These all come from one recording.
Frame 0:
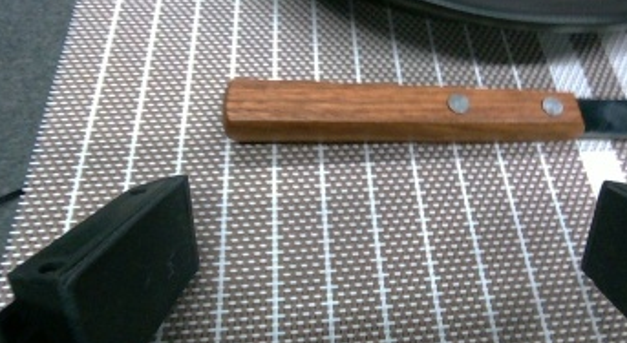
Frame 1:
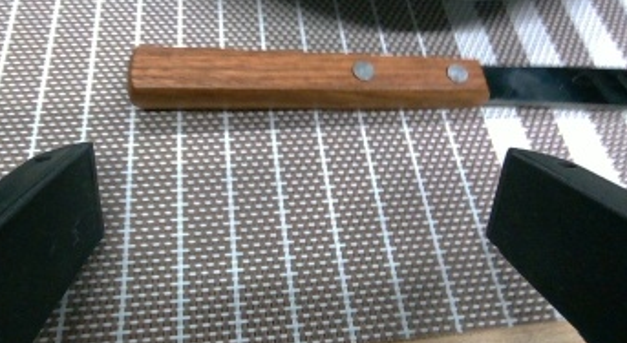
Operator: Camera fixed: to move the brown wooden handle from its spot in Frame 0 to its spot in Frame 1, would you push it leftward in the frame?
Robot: Yes
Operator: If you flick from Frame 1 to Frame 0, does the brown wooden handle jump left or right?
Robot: Right
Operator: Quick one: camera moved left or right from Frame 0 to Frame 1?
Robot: Right
